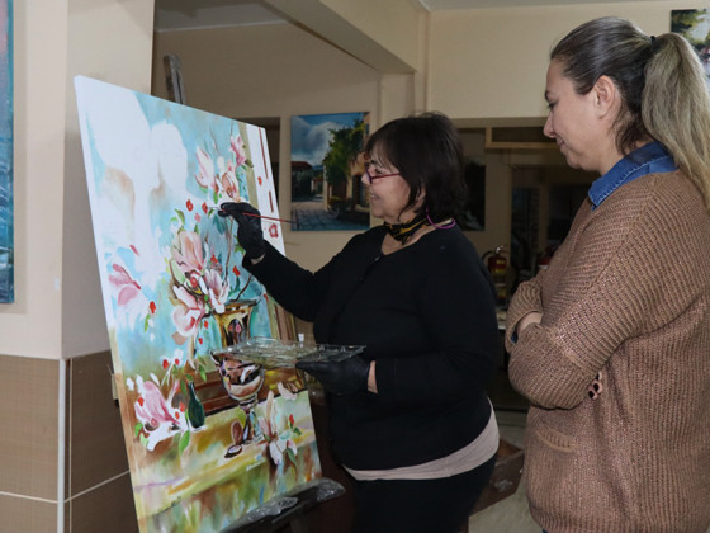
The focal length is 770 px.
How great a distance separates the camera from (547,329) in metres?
0.98

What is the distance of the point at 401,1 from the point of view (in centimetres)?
406

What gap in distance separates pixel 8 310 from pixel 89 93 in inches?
22.1

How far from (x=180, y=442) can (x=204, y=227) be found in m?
0.47

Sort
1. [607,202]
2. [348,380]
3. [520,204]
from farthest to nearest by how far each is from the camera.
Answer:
[520,204]
[348,380]
[607,202]

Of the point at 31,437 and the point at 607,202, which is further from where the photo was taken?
the point at 31,437

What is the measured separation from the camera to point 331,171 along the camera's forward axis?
4592 mm

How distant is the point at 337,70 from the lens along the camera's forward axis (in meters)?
4.55

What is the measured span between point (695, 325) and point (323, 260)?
3.68 metres

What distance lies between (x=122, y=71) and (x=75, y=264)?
1.55 feet

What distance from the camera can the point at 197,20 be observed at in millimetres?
4675

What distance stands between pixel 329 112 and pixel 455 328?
322cm

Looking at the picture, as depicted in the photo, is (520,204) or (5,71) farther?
(520,204)

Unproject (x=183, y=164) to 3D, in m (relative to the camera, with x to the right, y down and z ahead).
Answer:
(-0.36, -0.22, 1.62)

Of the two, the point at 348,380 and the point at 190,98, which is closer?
the point at 348,380

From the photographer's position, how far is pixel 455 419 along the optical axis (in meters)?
1.66

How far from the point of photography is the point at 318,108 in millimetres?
4597

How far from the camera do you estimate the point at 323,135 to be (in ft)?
15.0

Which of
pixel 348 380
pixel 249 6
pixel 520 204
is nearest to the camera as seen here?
pixel 348 380

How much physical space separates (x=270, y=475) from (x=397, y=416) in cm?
34

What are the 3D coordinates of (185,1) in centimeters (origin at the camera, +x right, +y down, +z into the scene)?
(-95, -148, 430)

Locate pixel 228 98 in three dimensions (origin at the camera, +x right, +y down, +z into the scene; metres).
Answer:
(-0.78, -1.04, 4.78)

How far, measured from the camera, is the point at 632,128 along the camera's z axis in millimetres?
1044
